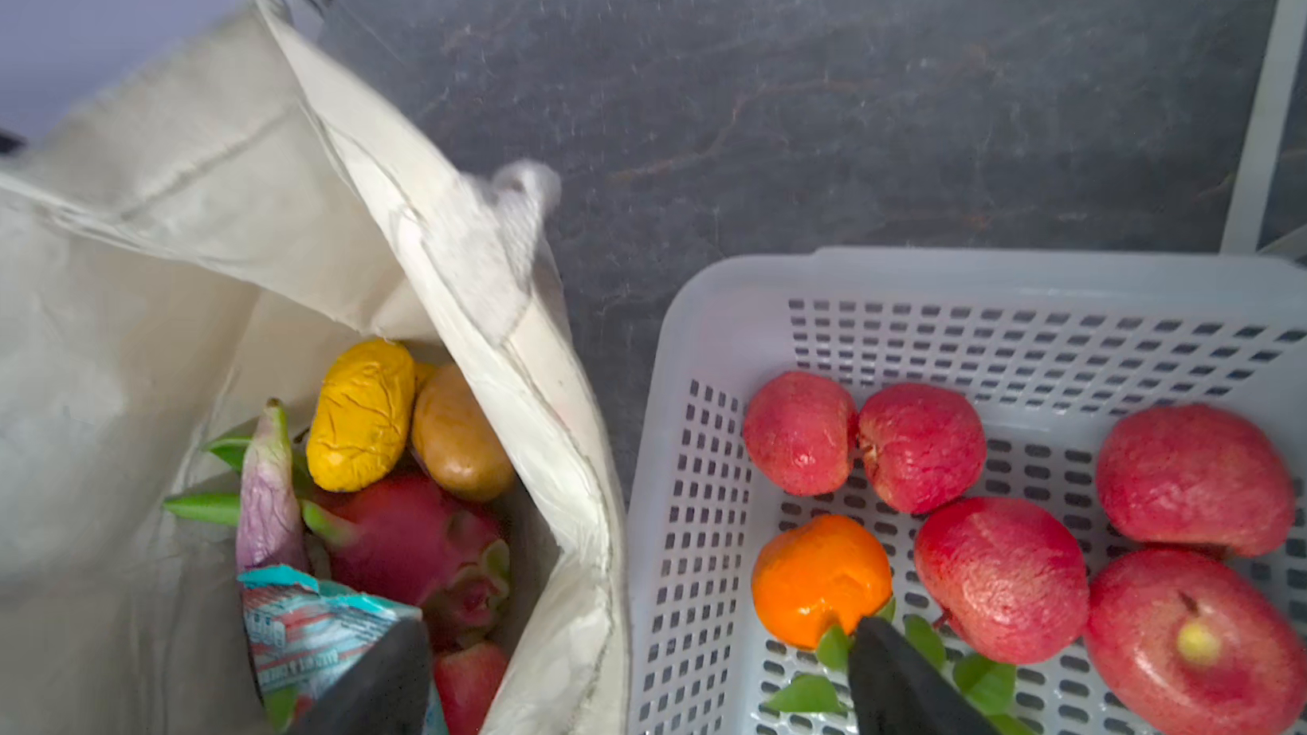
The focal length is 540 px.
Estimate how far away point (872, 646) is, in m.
0.09
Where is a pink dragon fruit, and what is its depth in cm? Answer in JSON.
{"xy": [415, 548], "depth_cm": 27.8}
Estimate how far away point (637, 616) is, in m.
0.21
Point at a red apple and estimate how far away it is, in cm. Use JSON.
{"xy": [1196, 651], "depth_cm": 18.7}
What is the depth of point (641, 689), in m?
0.21
